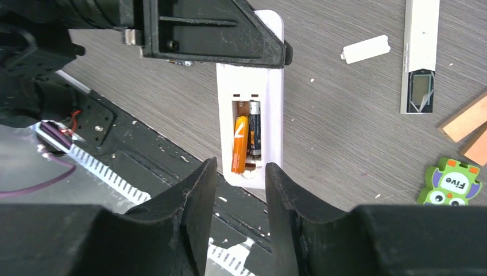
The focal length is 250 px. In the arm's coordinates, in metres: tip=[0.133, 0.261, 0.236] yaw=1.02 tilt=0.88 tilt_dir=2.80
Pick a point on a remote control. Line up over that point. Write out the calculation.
Remote control: pixel (250, 80)
Spot straight below the gripper: (254, 159)
Error right in the picture ≈ 0.000 m
Error up in the picture ≈ 0.057 m
Picture right, in the arm's axes = (cos(yaw), sin(yaw)) = (cos(1.02), sin(1.02)) = (0.523, 0.852)
Picture up, in the arm's axes = (-sin(yaw), cos(yaw)) = (-0.852, 0.523)
Move = error right × picture right + error up × picture up = 0.000 × (0.523, 0.852) + 0.057 × (-0.852, 0.523) = (-0.049, 0.030) m
New position = tip + move = (0.133, 0.261) + (-0.049, 0.030) = (0.084, 0.291) m
Distance to move = √((-0.049)² + 0.030²) = 0.057 m
Lined up before the move (within 0.02 m)? 0.057 ≥ 0.02, so no
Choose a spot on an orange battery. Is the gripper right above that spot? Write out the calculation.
Orange battery: pixel (240, 144)
Spot straight below the gripper: (254, 159)
Error right in the picture ≈ -0.010 m
Error up in the picture ≈ 0.012 m
Picture right, in the arm's axes = (cos(yaw), sin(yaw)) = (cos(1.02), sin(1.02)) = (0.523, 0.852)
Picture up, in the arm's axes = (-sin(yaw), cos(yaw)) = (-0.852, 0.523)
Move = error right × picture right + error up × picture up = -0.010 × (0.523, 0.852) + 0.012 × (-0.852, 0.523) = (-0.015, -0.002) m
New position = tip + move = (0.133, 0.261) + (-0.015, -0.002) = (0.118, 0.259) m
Distance to move = √((-0.015)² + (-0.002)²) = 0.015 m
Lined up (within 0.02 m)? 0.015 < 0.02, so yes
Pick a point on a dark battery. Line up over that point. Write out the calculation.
Dark battery: pixel (254, 129)
Spot straight below the gripper: (254, 159)
Error right in the picture ≈ 0.002 m
Error up in the picture ≈ 0.022 m
Picture right, in the arm's axes = (cos(yaw), sin(yaw)) = (cos(1.02), sin(1.02)) = (0.523, 0.852)
Picture up, in the arm's axes = (-sin(yaw), cos(yaw)) = (-0.852, 0.523)
Move = error right × picture right + error up × picture up = 0.002 × (0.523, 0.852) + 0.022 × (-0.852, 0.523) = (-0.018, 0.013) m
New position = tip + move = (0.133, 0.261) + (-0.018, 0.013) = (0.115, 0.274) m
Distance to move = √((-0.018)² + 0.013²) = 0.022 m
Lined up before the move (within 0.02 m)? 0.022 ≥ 0.02, so no
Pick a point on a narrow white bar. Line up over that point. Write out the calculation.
Narrow white bar: pixel (420, 34)
Spot straight below the gripper: (254, 159)
Error right in the picture ≈ 0.173 m
Error up in the picture ≈ 0.142 m
Picture right, in the arm's axes = (cos(yaw), sin(yaw)) = (cos(1.02), sin(1.02)) = (0.523, 0.852)
Picture up, in the arm's axes = (-sin(yaw), cos(yaw)) = (-0.852, 0.523)
Move = error right × picture right + error up × picture up = 0.173 × (0.523, 0.852) + 0.142 × (-0.852, 0.523) = (-0.031, 0.222) m
New position = tip + move = (0.133, 0.261) + (-0.031, 0.222) = (0.102, 0.483) m
Distance to move = √((-0.031)² + 0.222²) = 0.224 m
Lined up before the move (within 0.02 m)? 0.224 ≥ 0.02, so no
